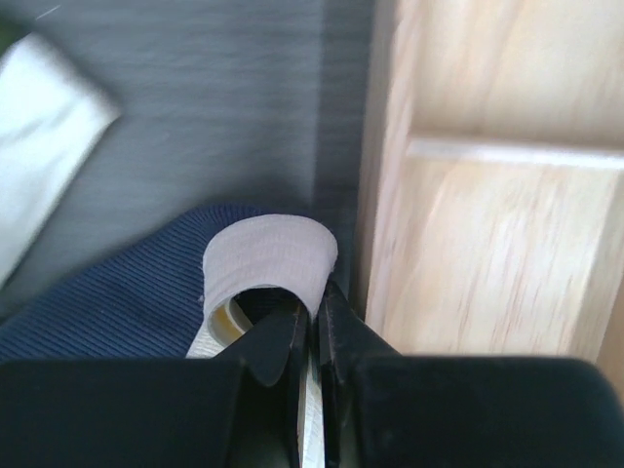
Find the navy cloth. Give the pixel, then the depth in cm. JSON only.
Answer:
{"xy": [107, 322], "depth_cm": 14.8}

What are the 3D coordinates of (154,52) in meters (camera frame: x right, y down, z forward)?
(-0.055, -0.063, 0.148)

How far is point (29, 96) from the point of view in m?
0.140

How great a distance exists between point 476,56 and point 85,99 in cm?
13.6

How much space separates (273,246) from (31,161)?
96 millimetres

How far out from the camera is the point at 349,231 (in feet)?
0.549

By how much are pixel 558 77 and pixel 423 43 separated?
0.050 meters

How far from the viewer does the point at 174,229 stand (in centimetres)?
16.2

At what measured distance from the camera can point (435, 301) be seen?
0.172m

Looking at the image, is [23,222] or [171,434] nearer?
[171,434]

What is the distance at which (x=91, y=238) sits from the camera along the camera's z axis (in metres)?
0.168

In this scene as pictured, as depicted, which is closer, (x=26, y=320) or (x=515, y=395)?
(x=515, y=395)

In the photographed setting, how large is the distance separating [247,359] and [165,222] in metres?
0.099

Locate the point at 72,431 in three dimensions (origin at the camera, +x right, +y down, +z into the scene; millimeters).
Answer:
(-18, 15, 31)

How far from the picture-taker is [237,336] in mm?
121

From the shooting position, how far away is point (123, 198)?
16.3 cm

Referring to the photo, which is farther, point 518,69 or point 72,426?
point 518,69

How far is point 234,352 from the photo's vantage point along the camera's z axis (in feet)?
0.279
